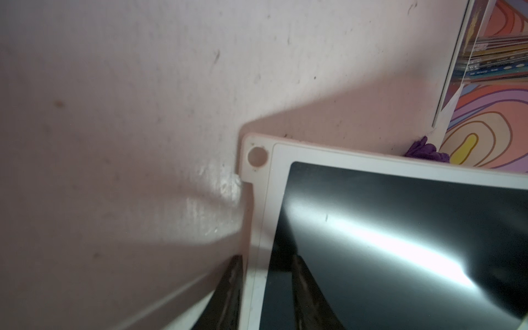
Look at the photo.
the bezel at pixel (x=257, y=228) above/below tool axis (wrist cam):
Up: 1.0 inches
